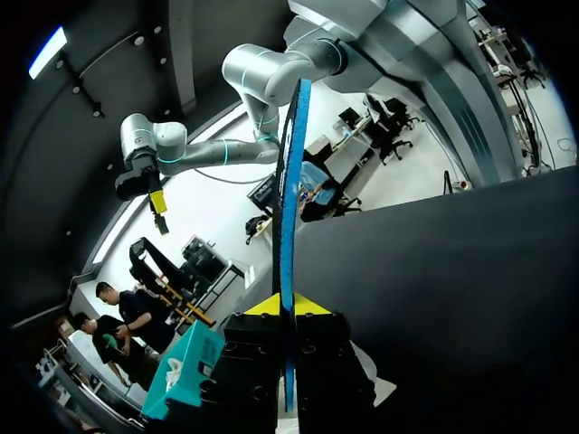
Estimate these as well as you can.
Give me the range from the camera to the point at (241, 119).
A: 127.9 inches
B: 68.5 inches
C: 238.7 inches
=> A: 127.9 inches
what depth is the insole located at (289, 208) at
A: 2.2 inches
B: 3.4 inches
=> B: 3.4 inches
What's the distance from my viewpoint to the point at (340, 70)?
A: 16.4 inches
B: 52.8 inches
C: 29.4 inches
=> A: 16.4 inches
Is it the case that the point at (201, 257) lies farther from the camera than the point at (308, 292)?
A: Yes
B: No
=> A: Yes
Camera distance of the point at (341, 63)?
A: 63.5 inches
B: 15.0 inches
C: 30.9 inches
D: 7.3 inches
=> B: 15.0 inches
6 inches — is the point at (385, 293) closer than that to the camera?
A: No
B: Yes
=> A: No
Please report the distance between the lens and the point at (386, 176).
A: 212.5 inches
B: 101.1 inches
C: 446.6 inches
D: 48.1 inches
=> B: 101.1 inches
